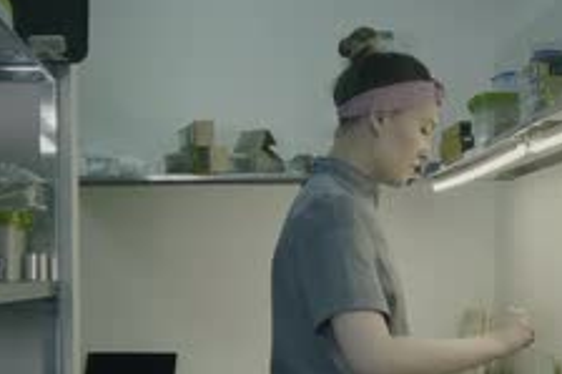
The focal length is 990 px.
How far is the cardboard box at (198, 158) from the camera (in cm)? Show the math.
Edge pixels: (164, 160), (232, 160)
Real span ≈ 24.1 cm
Apparent span = 232 - 164 = 68 px
Depth = focal length × real span / apparent span = 990 × 24.1 / 68 = 350.9 cm
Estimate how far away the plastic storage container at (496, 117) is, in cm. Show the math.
Edge pixels: (489, 89), (489, 143)
Real span ≈ 14.9 cm
Apparent span = 143 - 89 = 54 px
Depth = focal length × real span / apparent span = 990 × 14.9 / 54 = 273.2 cm
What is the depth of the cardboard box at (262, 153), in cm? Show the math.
Edge pixels: (232, 160), (284, 160)
Real span ≈ 18.5 cm
Apparent span = 284 - 232 = 52 px
Depth = focal length × real span / apparent span = 990 × 18.5 / 52 = 352.2 cm
